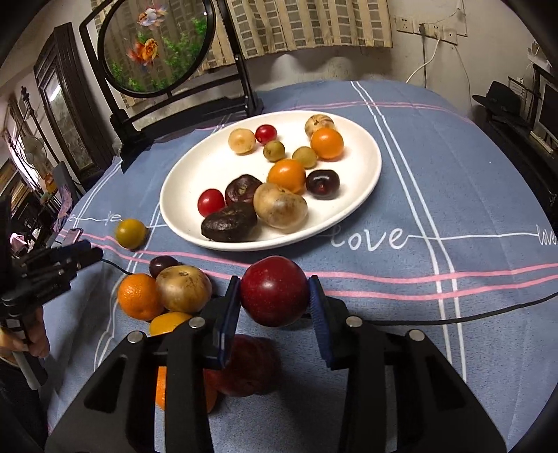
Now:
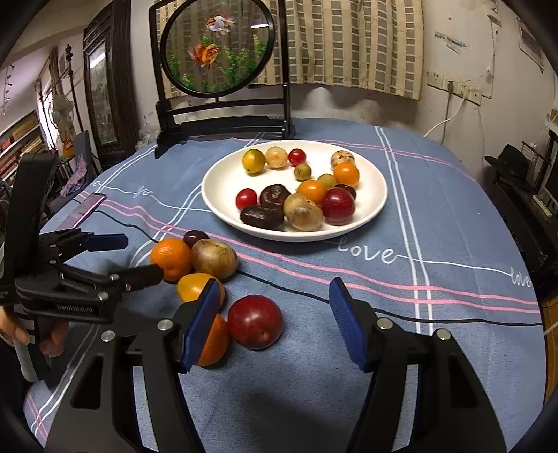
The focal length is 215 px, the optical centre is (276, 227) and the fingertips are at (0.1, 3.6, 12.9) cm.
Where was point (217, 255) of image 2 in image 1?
[181, 289]
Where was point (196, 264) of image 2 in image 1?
[163, 302]
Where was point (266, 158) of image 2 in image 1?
[230, 144]
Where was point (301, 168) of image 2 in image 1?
[271, 147]
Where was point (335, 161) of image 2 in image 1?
[311, 129]
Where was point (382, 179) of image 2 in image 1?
[371, 140]
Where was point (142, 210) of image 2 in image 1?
[111, 240]
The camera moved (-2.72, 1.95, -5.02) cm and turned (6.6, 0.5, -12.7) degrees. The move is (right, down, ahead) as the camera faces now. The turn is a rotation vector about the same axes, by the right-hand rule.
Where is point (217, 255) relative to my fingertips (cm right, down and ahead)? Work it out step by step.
Same point in image 1: (181, 289)
Lens distortion: too large to triangulate
Depth by eye ≈ 18.4 cm
Right of the camera ≈ -5.2 cm
Down from the camera ≈ 2.5 cm
Offset = (right, down, depth) - fingertips = (-5.2, 2.5, 18.4) - (0.1, 3.6, 12.9) = (-5.3, -1.1, 5.5) cm
Between the fingers? no
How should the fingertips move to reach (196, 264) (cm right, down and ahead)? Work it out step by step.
Same point in image 1: (163, 302)
Lens distortion: too large to triangulate
Depth by eye ≈ 18.5 cm
Right of the camera ≈ -7.3 cm
Down from the camera ≈ 3.4 cm
Offset = (right, down, depth) - fingertips = (-7.3, 3.4, 18.5) - (0.1, 3.6, 12.9) = (-7.4, -0.2, 5.6) cm
Between the fingers? no
